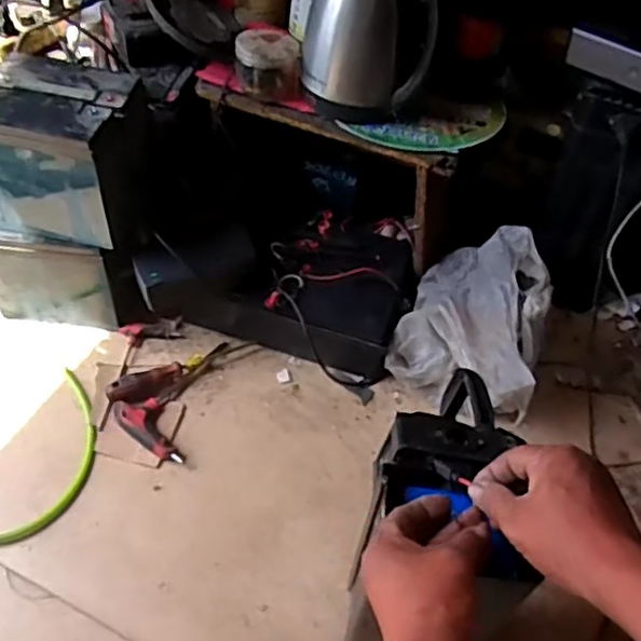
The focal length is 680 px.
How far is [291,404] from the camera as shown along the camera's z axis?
96.4cm

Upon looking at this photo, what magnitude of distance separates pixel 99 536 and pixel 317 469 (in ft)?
0.925

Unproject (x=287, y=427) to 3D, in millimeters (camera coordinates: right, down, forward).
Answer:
(-46, 149, 950)

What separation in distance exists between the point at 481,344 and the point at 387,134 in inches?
12.16

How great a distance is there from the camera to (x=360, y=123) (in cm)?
94.6

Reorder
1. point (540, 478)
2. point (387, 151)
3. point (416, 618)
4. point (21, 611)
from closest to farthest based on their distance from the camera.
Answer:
point (416, 618) < point (540, 478) < point (21, 611) < point (387, 151)

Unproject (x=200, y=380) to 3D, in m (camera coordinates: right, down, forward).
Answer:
(-0.175, 0.087, 0.992)

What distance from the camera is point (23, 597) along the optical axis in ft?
2.593

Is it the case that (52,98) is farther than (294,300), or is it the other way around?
(294,300)

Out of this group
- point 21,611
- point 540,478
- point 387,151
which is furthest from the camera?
point 387,151

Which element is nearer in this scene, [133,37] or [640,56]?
[640,56]

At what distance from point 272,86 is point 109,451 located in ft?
1.794

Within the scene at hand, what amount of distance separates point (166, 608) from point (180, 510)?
4.62 inches

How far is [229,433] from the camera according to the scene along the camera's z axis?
0.942 m

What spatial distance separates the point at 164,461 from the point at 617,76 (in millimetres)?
766

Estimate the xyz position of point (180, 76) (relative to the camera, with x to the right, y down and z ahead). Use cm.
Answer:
(-19.9, -34.8, 97.3)

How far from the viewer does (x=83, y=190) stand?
841mm

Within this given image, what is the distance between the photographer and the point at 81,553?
82.6cm

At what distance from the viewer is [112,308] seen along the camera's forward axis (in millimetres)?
996

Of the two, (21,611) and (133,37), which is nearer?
(21,611)

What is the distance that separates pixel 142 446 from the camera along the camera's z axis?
2.969 feet

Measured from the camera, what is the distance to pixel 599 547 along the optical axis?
1.377 feet

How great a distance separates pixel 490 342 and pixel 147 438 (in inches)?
18.14
